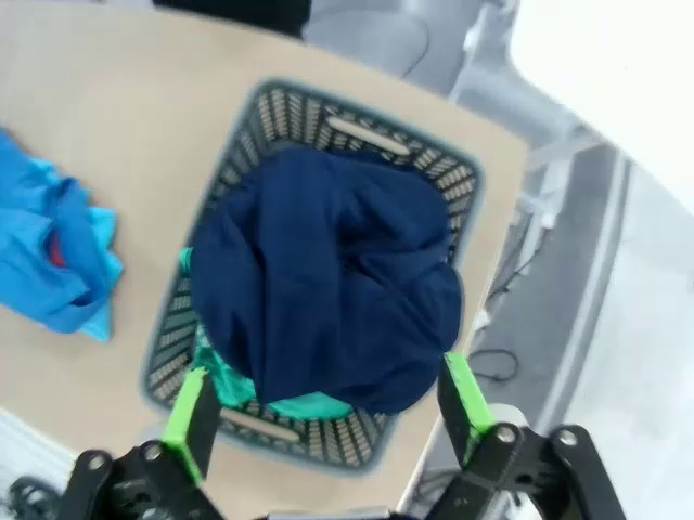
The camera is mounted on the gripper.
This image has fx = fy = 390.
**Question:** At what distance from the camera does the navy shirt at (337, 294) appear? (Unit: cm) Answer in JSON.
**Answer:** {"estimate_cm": 23.6}

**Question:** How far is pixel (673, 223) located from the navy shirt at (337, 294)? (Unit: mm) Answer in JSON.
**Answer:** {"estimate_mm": 1569}

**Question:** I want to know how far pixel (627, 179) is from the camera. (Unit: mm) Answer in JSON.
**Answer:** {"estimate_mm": 1474}

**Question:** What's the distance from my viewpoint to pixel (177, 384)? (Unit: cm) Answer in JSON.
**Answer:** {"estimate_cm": 34.5}

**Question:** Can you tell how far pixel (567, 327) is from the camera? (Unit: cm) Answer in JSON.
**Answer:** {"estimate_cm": 146.6}

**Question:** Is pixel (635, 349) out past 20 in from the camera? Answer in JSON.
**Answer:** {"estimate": true}

